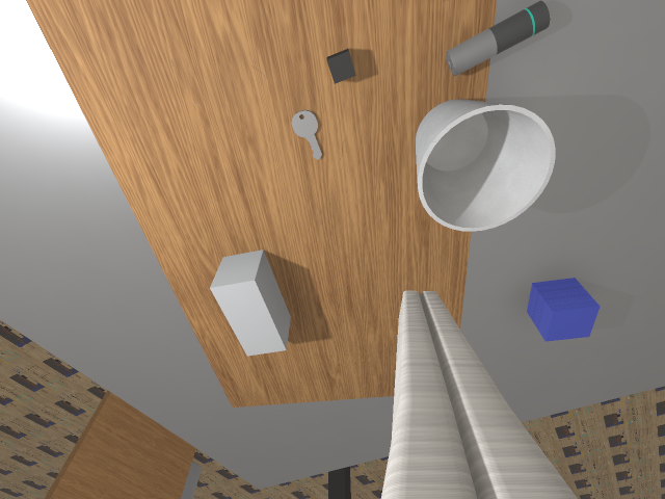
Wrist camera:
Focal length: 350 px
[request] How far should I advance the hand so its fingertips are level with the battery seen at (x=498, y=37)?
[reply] ~8.1 inches
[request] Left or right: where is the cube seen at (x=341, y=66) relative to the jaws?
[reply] Left
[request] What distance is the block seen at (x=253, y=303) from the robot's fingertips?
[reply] ~10.1 inches
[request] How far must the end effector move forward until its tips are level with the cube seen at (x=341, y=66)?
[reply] ~8.1 inches
